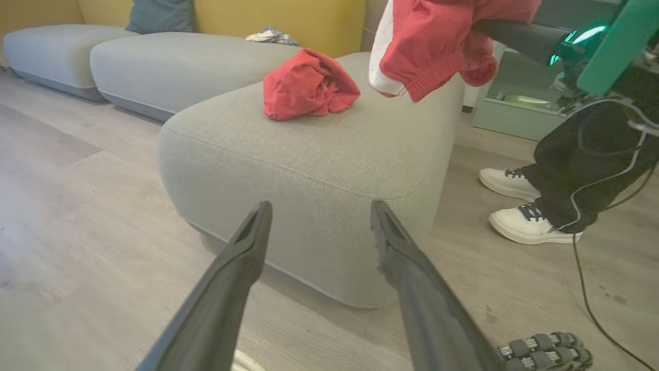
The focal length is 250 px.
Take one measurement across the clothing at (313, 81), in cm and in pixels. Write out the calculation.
True size ~ 16.2 cm
Edge pixels: (263, 87), (351, 78)
Size in pixels = sqrt((351 - 263)**2 + (87 - 78)**2) = 88 px
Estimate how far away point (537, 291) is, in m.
0.61
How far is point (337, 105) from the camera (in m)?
0.48
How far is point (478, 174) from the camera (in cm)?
103.7
